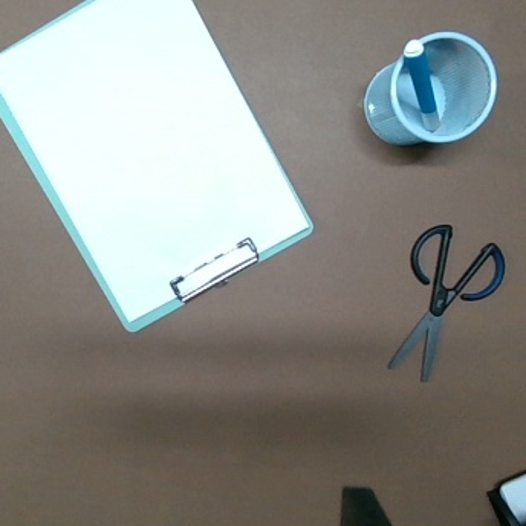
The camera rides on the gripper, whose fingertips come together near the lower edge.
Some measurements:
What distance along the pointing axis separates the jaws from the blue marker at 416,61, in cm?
~34.1 cm
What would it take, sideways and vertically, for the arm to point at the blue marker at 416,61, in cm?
right: 18.2 cm / up: 20.4 cm
